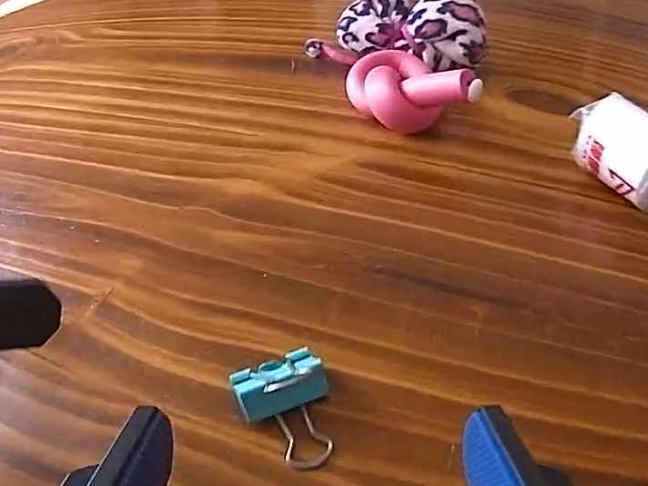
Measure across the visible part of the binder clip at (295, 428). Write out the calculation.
True size ~ 3.2 cm
Edges: (271, 360), (311, 470)
Apparent size = sqrt((311 - 271)**2 + (470 - 360)**2) = 117 px
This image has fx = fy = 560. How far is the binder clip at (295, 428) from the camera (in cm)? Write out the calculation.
Distance from the camera = focal length * true size / apparent size = 560 * 3.2 / 117 = 15.3 cm
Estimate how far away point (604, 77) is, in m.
0.297
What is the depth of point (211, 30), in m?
0.381
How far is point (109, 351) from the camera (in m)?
0.175
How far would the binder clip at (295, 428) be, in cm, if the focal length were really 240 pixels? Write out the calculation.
Distance from the camera = focal length * true size / apparent size = 240 * 3.2 / 117 = 6.6 cm
